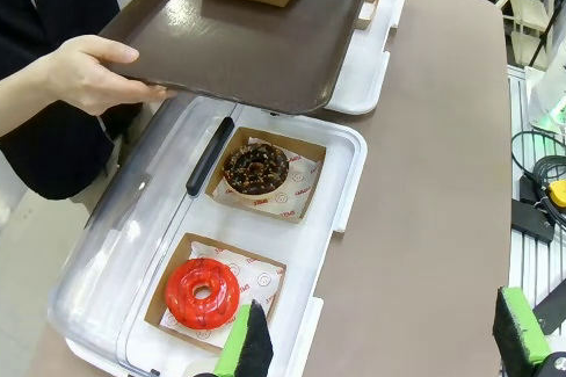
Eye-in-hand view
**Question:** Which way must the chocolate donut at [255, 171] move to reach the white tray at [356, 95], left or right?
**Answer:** Right.

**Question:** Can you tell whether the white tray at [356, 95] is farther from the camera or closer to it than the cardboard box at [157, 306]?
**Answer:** Farther.

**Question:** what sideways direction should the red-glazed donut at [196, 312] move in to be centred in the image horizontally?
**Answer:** Right.

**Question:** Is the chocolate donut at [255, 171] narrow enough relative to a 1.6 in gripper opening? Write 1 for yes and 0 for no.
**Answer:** 0

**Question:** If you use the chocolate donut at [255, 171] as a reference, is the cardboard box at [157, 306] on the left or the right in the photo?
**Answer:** Left.

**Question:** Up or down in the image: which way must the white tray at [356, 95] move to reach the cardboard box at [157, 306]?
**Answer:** Down.

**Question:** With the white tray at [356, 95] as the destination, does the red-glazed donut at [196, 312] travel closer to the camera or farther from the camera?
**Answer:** Farther.

